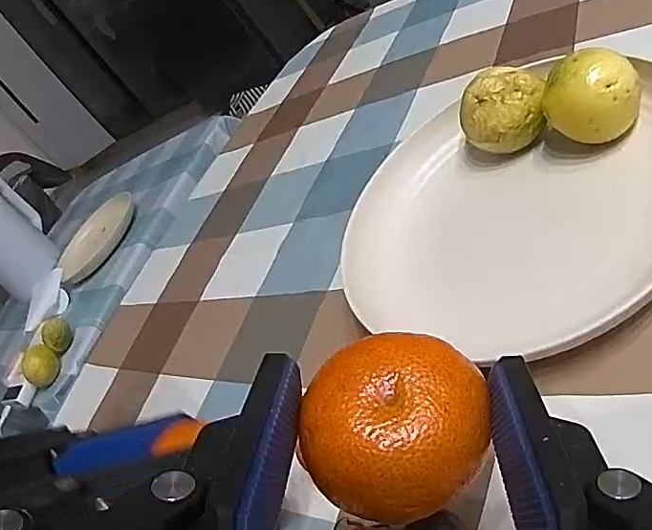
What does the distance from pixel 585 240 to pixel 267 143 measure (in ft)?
1.247

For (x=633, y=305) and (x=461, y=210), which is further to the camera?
(x=461, y=210)

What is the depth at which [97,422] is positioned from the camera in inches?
16.89

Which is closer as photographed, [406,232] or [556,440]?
[556,440]

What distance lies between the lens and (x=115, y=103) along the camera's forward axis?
288.9 centimetres

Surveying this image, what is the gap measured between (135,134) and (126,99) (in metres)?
0.258

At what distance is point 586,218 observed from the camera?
260 mm

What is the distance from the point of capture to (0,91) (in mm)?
3064

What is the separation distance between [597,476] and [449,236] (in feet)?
0.789

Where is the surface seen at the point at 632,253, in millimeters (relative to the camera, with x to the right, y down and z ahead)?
(133, -4, 230)

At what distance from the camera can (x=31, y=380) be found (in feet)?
2.443

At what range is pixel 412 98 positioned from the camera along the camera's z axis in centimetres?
45.2

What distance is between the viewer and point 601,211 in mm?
256

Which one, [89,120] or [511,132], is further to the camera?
[89,120]

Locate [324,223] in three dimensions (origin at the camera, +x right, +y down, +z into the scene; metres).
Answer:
(-0.001, -0.029, 0.408)

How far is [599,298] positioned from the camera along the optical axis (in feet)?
0.751

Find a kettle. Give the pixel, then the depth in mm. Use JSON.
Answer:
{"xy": [3, 230], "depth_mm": 1080}

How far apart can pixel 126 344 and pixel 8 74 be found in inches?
125.86
